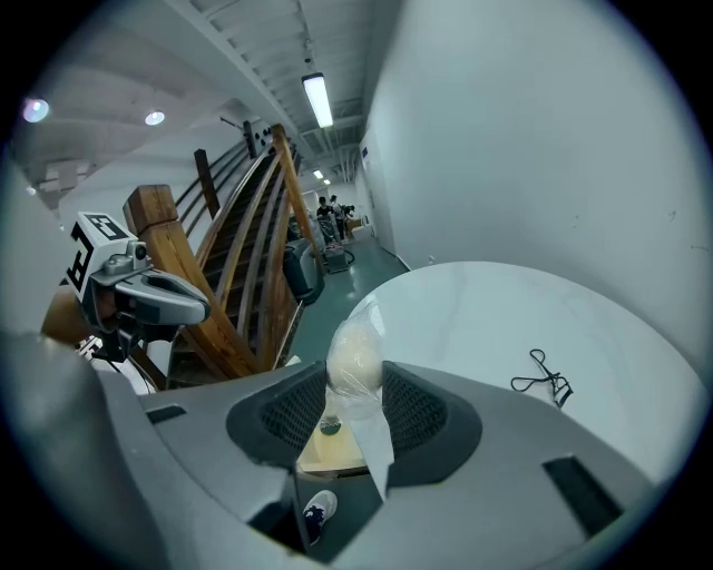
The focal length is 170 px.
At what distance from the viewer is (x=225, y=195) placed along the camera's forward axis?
2.402 metres

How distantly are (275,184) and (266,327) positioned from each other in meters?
1.517

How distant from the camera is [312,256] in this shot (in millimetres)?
2086

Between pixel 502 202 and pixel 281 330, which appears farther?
pixel 281 330

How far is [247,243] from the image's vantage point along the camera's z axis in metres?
1.665

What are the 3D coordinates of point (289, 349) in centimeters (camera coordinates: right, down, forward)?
(-58.8, 58.3, 136.5)

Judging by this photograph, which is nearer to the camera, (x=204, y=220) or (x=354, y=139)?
(x=204, y=220)

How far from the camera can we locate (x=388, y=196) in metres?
2.085

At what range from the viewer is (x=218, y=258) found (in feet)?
5.646

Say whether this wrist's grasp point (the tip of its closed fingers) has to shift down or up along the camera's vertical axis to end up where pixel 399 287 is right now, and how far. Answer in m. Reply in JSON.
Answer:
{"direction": "up", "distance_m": 0.040}

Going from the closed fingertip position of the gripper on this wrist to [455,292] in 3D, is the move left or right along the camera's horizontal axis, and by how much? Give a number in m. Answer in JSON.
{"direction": "right", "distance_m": 0.232}

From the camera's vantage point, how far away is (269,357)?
108.6cm

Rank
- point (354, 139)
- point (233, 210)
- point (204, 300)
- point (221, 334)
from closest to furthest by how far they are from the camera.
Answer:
1. point (204, 300)
2. point (221, 334)
3. point (233, 210)
4. point (354, 139)

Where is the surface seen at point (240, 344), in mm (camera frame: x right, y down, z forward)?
(-547, 292, 676)

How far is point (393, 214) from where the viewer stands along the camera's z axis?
207.9 centimetres

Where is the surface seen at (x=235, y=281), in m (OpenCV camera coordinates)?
(-1.145, -0.016, 1.401)

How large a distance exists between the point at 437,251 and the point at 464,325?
40.88 inches

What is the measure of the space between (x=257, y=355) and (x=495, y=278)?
128.3 cm

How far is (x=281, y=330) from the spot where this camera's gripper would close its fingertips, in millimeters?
1450

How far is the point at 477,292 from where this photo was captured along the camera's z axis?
326mm

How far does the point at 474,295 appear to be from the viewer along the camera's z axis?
32.1 cm

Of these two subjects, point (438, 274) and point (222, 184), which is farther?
point (222, 184)

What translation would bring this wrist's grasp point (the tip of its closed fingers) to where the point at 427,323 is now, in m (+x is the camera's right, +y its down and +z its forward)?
(0.139, 0.022, 0.187)

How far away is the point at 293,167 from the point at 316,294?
5.948ft

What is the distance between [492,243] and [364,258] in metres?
2.489

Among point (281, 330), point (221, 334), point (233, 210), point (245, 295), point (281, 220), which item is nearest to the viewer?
point (221, 334)

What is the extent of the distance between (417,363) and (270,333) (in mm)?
1240
